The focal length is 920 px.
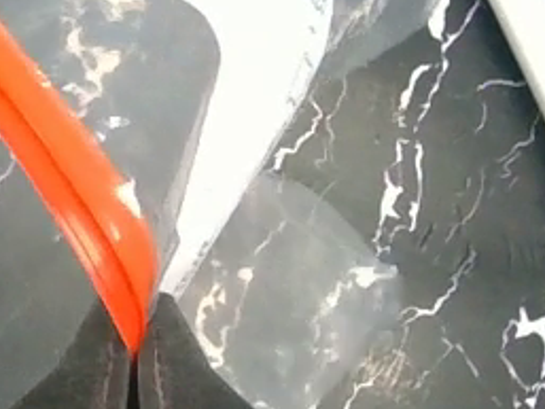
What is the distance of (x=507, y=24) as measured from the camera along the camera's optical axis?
0.467m

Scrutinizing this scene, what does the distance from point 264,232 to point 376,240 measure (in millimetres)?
54

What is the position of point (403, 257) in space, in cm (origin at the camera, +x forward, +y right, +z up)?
(44.8, 6.0, -2.5)

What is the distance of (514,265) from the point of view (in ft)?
1.506

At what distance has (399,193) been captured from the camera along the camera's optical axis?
0.454 metres

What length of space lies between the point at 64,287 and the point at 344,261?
0.131 meters

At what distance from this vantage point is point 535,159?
18.62 inches

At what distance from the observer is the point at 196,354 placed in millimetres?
117

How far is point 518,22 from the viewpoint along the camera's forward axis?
18.19 inches

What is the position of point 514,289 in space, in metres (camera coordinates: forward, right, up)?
(0.457, 0.112, -0.040)

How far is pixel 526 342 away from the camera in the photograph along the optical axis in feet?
1.485

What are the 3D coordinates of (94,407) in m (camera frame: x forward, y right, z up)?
(0.096, -0.019, -0.022)

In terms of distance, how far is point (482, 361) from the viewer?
44.6 cm

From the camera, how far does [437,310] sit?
0.447 meters
